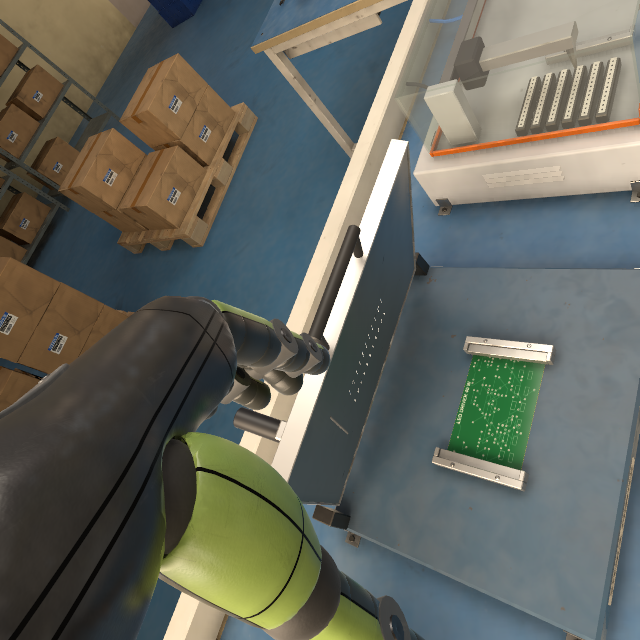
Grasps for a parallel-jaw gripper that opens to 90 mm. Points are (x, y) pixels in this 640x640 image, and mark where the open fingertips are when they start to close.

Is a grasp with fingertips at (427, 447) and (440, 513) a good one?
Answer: No

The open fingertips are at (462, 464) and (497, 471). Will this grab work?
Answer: No

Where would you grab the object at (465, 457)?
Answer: [[475, 485], [484, 450]]

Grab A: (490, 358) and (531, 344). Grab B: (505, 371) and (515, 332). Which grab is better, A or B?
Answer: B

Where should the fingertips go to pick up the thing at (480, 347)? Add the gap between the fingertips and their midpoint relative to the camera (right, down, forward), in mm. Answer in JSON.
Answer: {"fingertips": [[504, 366], [512, 336]], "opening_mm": 44, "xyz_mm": [262, 44, 683]}

